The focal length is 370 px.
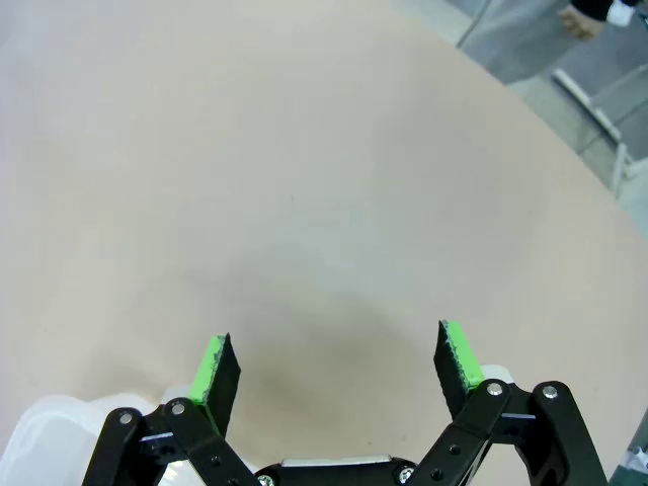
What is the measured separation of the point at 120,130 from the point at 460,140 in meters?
0.266

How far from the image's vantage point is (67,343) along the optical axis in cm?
21.7

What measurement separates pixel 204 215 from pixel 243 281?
0.175 ft

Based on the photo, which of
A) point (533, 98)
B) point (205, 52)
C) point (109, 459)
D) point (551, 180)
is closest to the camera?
point (109, 459)

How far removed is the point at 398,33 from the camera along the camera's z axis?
279 millimetres

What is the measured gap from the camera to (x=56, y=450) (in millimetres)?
201

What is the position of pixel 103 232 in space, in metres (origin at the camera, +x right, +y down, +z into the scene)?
(-0.157, -0.013, 0.230)

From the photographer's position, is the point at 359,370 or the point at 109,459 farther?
the point at 359,370

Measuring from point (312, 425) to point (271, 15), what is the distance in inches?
12.74

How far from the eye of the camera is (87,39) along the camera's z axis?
243mm

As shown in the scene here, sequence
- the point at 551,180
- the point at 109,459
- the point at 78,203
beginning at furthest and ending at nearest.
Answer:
the point at 551,180
the point at 78,203
the point at 109,459

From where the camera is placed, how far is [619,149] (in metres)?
1.404

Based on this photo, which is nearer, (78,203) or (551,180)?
(78,203)

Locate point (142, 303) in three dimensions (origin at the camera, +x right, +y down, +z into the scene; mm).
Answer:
(-124, 36, 229)

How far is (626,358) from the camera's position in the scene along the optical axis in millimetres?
280

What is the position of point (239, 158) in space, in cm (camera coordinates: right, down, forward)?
(-6.0, -6.5, 24.9)

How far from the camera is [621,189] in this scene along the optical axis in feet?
4.327

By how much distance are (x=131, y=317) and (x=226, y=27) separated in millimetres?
239

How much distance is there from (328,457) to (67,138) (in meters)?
0.314

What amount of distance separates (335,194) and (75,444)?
0.908 feet

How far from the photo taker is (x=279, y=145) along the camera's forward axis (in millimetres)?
254

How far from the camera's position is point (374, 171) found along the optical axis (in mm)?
261
